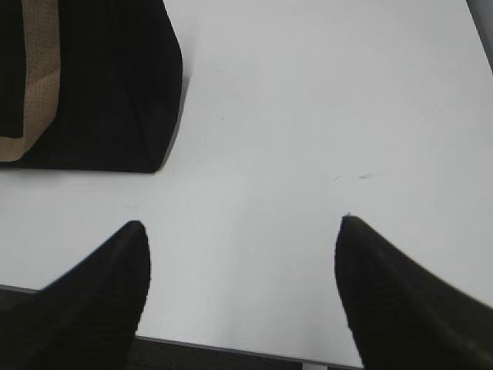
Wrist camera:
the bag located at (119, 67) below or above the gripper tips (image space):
above
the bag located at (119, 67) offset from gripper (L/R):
3.7 in to the left
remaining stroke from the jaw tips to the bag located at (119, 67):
8.2 in
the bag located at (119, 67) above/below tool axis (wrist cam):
0.9 in up
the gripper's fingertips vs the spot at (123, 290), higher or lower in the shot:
higher
